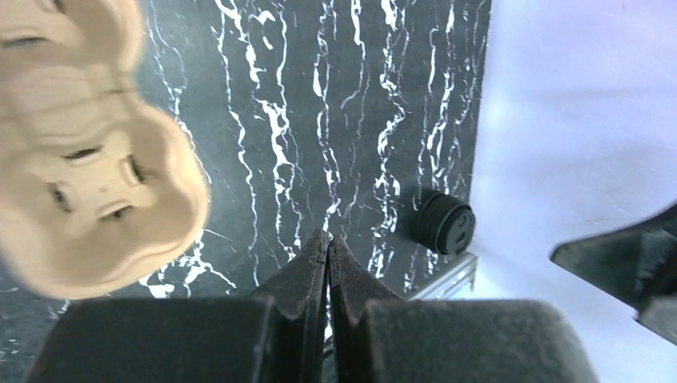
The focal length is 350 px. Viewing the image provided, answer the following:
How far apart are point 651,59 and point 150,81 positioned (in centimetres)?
58.1

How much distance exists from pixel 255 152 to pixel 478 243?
0.558 metres

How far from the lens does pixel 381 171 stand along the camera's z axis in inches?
17.45

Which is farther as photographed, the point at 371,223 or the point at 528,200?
the point at 528,200

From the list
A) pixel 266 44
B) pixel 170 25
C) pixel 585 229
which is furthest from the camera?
pixel 585 229

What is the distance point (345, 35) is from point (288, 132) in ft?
0.382

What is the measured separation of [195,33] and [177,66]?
28 millimetres

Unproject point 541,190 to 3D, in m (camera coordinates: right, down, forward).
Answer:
(0.353, -0.008, 0.577)

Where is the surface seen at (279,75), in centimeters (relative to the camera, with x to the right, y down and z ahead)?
(-4.8, -10.8, 31.1)

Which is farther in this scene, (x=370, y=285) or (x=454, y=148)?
(x=454, y=148)

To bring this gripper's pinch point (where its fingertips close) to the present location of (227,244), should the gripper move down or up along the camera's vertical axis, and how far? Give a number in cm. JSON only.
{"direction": "down", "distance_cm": 2.9}

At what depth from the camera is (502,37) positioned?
1.816 ft

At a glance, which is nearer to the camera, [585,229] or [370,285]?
[370,285]

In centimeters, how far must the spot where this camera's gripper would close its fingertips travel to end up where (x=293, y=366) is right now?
9.5

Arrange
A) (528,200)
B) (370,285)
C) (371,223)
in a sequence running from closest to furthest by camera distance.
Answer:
1. (370,285)
2. (371,223)
3. (528,200)

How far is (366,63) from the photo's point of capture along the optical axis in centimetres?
37.8

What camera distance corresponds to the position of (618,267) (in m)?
0.223

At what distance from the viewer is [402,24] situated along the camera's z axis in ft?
1.309

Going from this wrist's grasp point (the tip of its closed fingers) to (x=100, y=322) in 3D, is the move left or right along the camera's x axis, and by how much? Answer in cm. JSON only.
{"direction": "left", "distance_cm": 1.9}

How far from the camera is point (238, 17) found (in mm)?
273

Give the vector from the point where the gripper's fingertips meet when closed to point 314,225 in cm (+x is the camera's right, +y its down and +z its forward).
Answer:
(-1.7, 1.7, 24.1)

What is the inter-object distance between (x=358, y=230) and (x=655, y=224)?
0.286 metres

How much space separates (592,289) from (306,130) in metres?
0.557

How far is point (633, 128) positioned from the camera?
18.44 inches

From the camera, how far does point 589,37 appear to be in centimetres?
47.6

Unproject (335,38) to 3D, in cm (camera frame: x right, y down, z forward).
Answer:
(0.3, -15.5, 34.1)

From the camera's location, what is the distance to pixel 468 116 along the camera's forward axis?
555 millimetres
